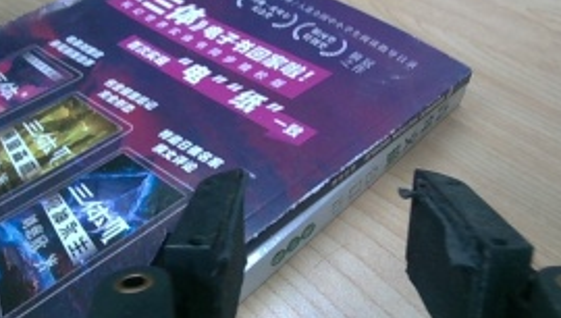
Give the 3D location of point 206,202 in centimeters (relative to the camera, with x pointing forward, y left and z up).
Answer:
(8.6, 1.4, -0.8)

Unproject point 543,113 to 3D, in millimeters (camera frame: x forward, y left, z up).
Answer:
(198, -117, 20)

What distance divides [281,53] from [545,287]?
16.0 cm

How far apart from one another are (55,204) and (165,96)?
61 mm

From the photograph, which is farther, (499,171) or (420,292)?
(499,171)

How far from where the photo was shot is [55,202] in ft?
0.517

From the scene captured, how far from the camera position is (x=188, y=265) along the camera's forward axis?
71mm

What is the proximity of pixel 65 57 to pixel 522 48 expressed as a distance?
0.741 ft

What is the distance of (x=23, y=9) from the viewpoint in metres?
0.307

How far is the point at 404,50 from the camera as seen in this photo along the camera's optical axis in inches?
7.70

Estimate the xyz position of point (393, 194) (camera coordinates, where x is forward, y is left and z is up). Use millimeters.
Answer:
(177, -45, -14)

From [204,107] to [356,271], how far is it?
8.8 cm

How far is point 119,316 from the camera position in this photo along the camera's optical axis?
6.1 cm

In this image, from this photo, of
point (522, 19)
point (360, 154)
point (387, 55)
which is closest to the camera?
point (360, 154)

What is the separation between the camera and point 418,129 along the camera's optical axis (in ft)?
0.597

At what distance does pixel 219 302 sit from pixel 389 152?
0.387 ft

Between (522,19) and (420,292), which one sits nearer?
(420,292)

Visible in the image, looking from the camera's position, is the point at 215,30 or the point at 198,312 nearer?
the point at 198,312

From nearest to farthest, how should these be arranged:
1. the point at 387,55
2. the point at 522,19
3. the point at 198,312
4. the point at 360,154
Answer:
1. the point at 198,312
2. the point at 360,154
3. the point at 387,55
4. the point at 522,19

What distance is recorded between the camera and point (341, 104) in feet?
0.581

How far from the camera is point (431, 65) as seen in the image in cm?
18.8

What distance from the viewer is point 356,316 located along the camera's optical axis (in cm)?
14.6

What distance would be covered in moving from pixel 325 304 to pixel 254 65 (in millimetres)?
106
